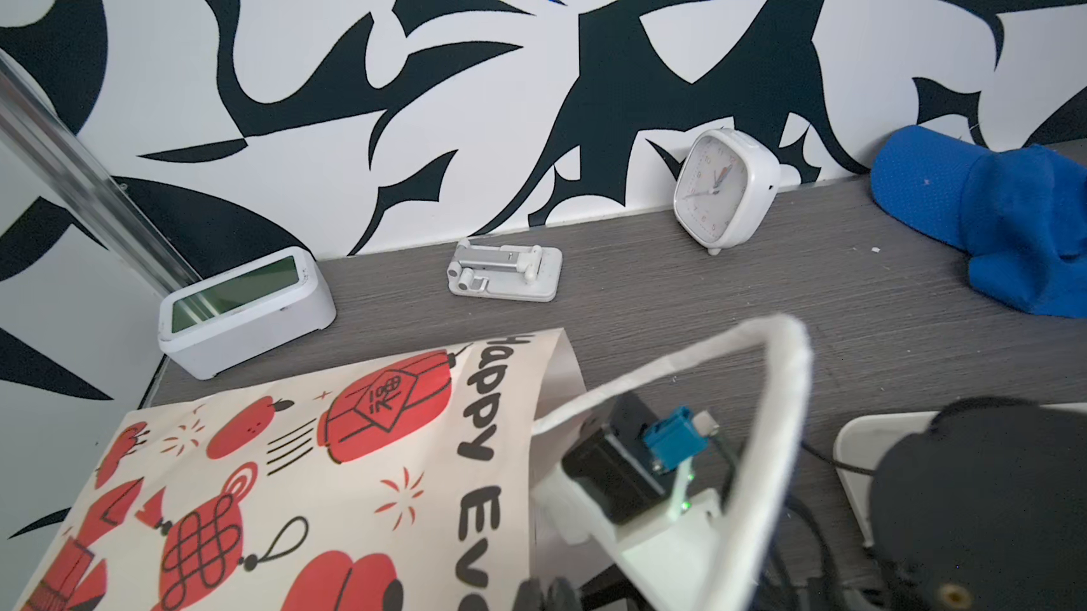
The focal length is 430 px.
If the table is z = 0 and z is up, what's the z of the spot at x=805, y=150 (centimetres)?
It's 2 centimeters up.
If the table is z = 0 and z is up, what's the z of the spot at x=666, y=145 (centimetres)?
Its height is 5 centimeters.
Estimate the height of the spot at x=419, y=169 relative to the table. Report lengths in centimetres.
It's 6 centimeters up.
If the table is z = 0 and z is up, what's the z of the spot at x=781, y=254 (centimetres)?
It's 0 centimeters up.
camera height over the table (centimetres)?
It's 31 centimeters up.
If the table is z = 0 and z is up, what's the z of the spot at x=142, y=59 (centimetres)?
Its height is 19 centimeters.
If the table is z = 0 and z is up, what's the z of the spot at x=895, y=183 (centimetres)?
Its height is 2 centimeters.
